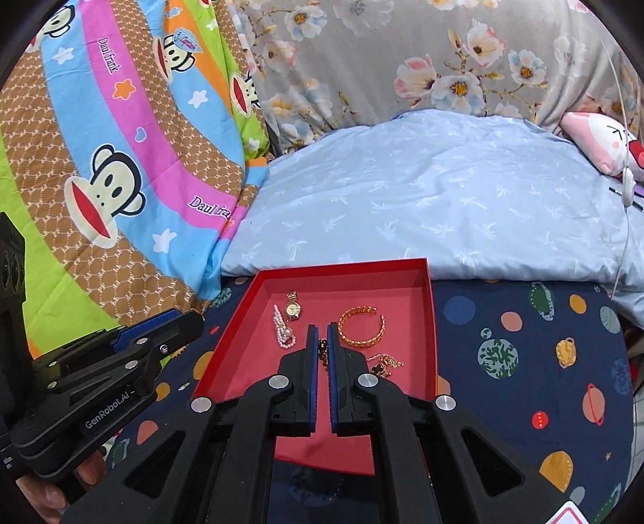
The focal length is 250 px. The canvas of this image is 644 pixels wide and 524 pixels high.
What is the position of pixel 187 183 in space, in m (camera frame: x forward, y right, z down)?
(0.527, -0.338, -0.218)

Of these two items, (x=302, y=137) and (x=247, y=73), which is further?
(x=302, y=137)

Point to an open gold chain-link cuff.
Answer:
[362,327]

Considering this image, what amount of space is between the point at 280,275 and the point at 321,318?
0.09 metres

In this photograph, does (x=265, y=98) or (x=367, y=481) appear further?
(x=265, y=98)

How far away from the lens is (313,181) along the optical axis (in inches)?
24.04

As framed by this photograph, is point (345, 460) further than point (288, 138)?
No

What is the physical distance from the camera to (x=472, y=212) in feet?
1.15

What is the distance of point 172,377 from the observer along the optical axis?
1.008ft

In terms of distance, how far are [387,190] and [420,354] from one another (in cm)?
34.4

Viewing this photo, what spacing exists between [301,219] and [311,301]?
187mm

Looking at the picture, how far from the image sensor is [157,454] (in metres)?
0.04

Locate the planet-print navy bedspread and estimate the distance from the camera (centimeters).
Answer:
[523, 363], 18.8 centimeters

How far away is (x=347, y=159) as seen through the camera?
0.69 meters

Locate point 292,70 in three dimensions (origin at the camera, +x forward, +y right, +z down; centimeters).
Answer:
(76.0, -12.4, -80.7)

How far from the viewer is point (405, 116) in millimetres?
816

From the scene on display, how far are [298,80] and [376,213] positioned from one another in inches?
31.52

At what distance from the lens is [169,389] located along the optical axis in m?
0.29

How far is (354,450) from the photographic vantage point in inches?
7.33
